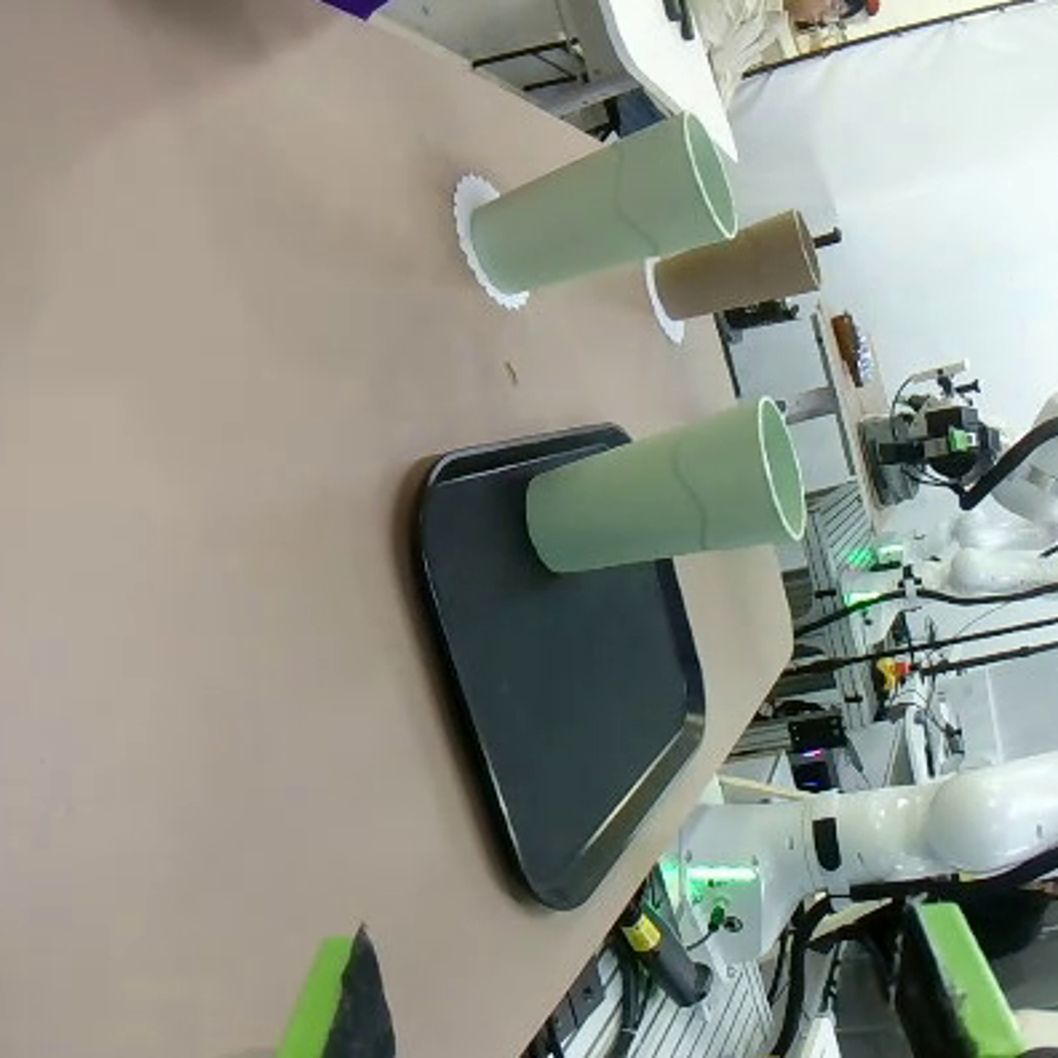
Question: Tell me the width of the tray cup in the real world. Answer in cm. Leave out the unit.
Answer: 7.0

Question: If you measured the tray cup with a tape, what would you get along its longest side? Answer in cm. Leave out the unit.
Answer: 17.0

